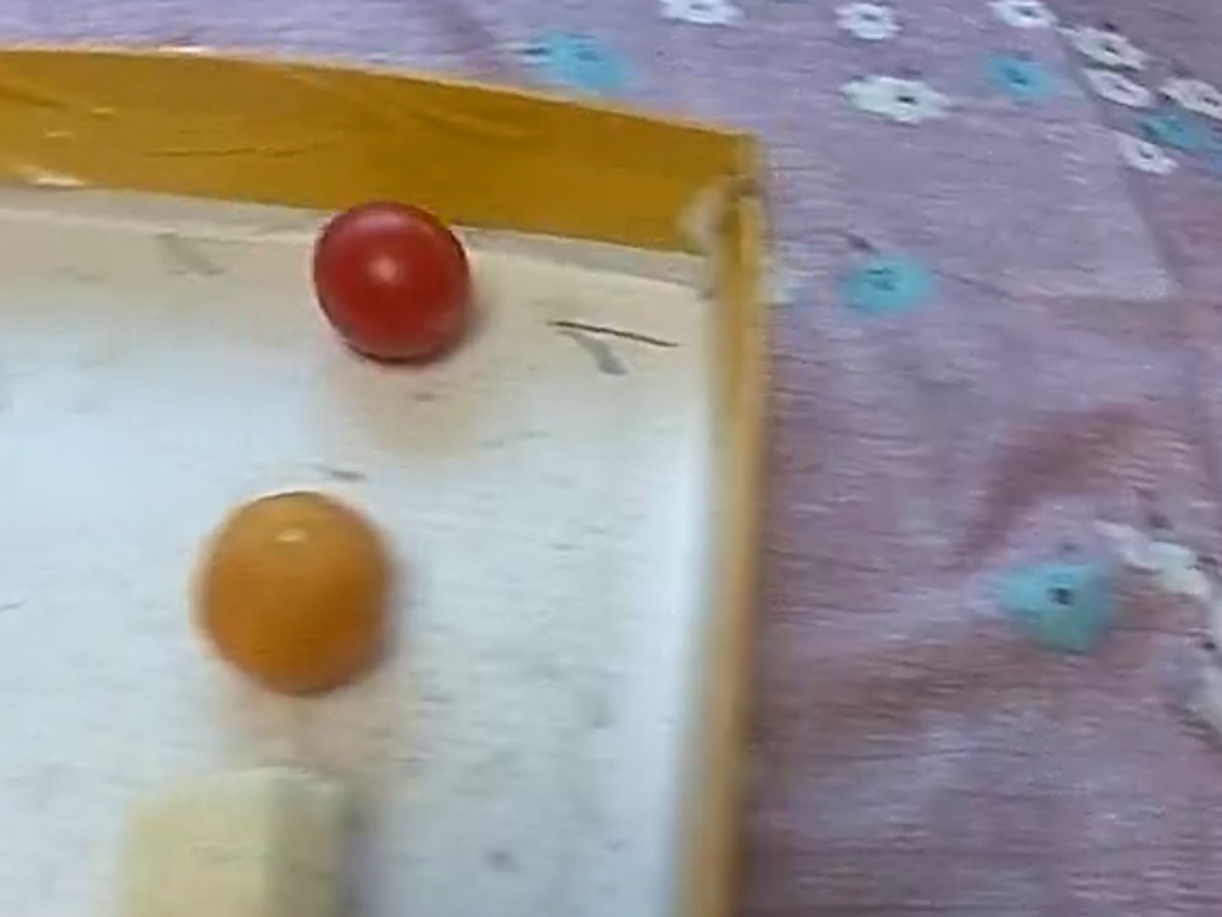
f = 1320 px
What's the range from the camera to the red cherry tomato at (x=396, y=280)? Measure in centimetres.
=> 24.5 centimetres.
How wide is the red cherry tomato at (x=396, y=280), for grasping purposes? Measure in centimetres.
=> 3.1 centimetres.
